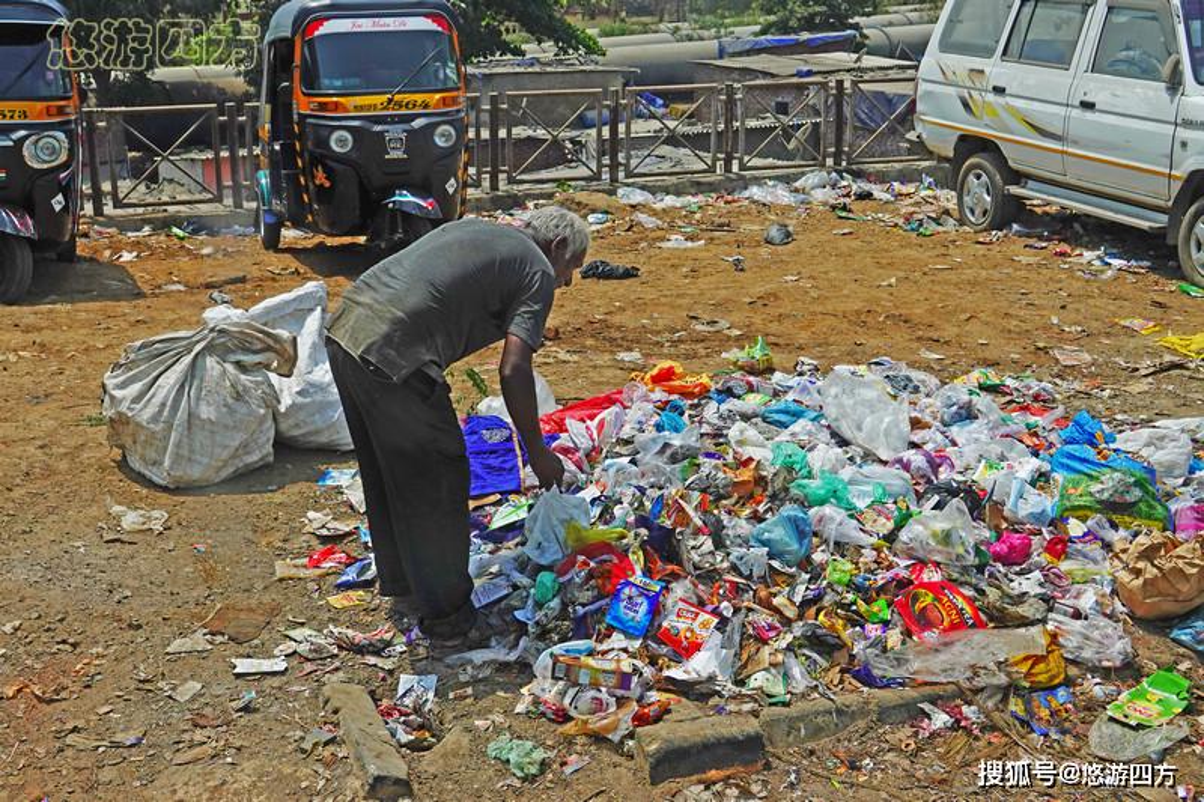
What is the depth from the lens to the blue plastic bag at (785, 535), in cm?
500.4
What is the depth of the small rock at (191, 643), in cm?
463.3
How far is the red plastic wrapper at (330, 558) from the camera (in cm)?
527.7
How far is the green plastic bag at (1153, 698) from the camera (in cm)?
439.1
